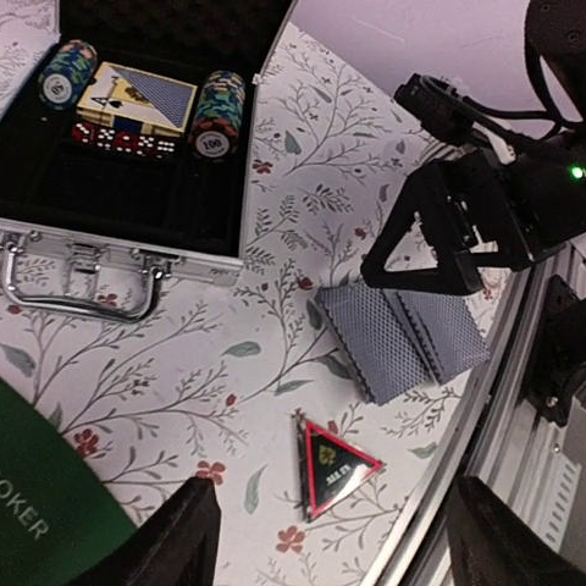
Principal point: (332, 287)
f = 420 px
1. Express the case handle's location in a fingertip-centered frame whose axes match the camera (x right, y down, z forward). Units: metres.
(-0.107, -0.063, 0.142)
2. How is the red-black triangle token positioned relative to the gripper's fingertips? Answer with x, y, z in metres, where the camera axes are x right, y down, z forward.
(0.001, 0.061, 0.148)
